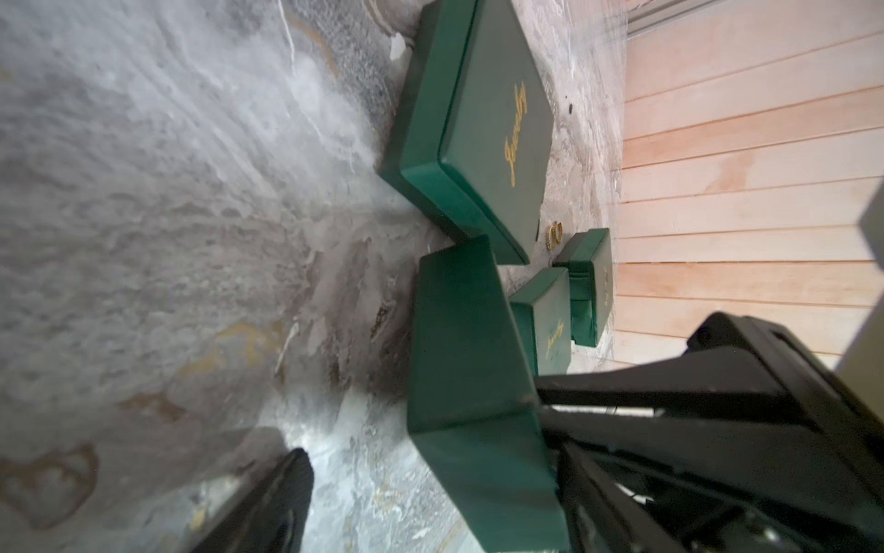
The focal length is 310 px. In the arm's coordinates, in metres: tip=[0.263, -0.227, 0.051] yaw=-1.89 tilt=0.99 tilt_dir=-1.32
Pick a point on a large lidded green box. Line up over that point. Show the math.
Large lidded green box: at (493, 120)
Where the gripper would land: (359, 426)
Offset right in the image: about 0.033 m
Offset up in the image: about 0.109 m
Image right, in the arm's axes = (cos(yaw), sin(yaw)) = (cos(-1.89), sin(-1.89)) = (-0.314, -0.949)
Image up, in the arm's axes = (-sin(yaw), cos(yaw)) = (0.949, -0.314)
Move = offset right * image right + offset up * image up = 0.033 * (-0.314, -0.949) + 0.109 * (0.949, -0.314) = (0.093, -0.066) m
New position = tip + move = (0.263, -0.227) + (0.093, -0.066) = (0.356, -0.293) m
Distance to move = sqrt(0.093^2 + (-0.066)^2) = 0.114 m
Already lined up (within 0.02 m)? 0.114 >= 0.02, so no
